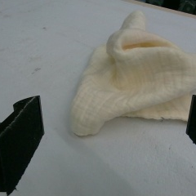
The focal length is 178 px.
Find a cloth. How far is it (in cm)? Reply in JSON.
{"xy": [140, 77], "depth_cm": 19.2}
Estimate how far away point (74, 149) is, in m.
0.172
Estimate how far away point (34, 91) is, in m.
0.231
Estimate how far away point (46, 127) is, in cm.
19.1
